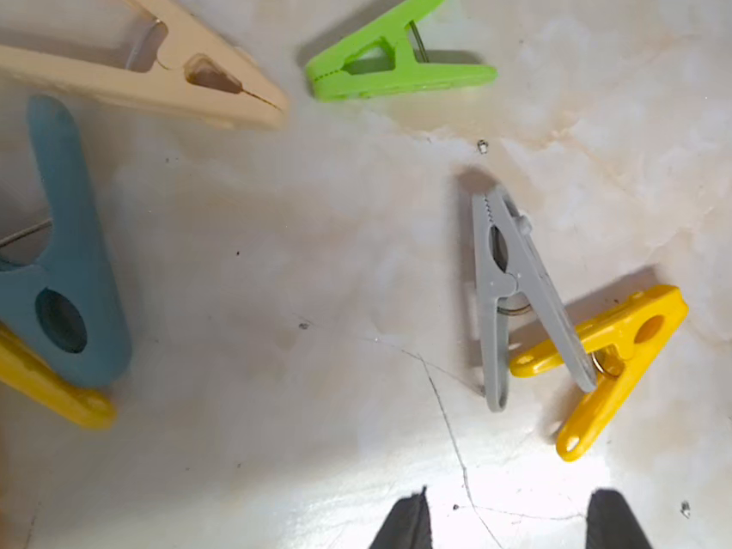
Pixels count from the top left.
Euclidean distance pixel (272,128) to pixel (667,526) (cm):
16.0
distance from camera to pixel (526,442) (cm):
16.5
camera depth of pixel (272,128) (cm):
14.6
dist pixel (102,234) to pixel (117,239) (cm):
0.3
distance camera to pixel (470,67) (cm):
15.1
depth reading for pixel (730,342) (cm):
17.2
viewer distance to pixel (117,239) (cm):
15.0
